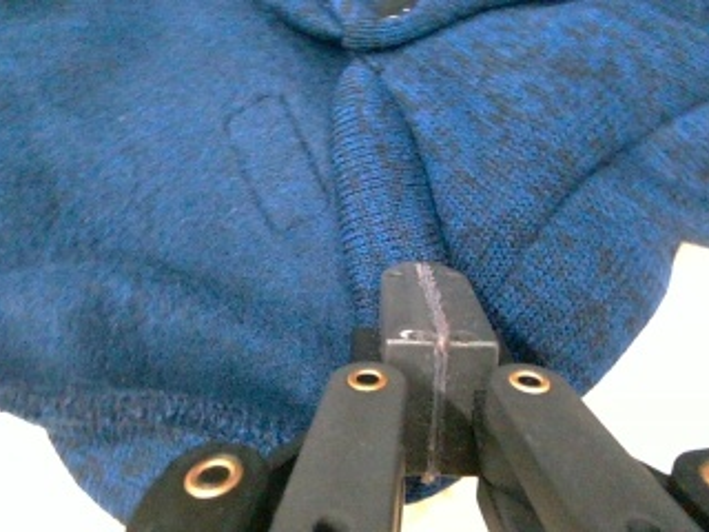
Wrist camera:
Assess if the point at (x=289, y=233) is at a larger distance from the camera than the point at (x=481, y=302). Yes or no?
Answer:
Yes
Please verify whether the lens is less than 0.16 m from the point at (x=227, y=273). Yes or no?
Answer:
Yes
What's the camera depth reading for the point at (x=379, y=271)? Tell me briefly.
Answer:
Close to 0.109 m.
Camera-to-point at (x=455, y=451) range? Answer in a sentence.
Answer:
Its depth is about 0.079 m.
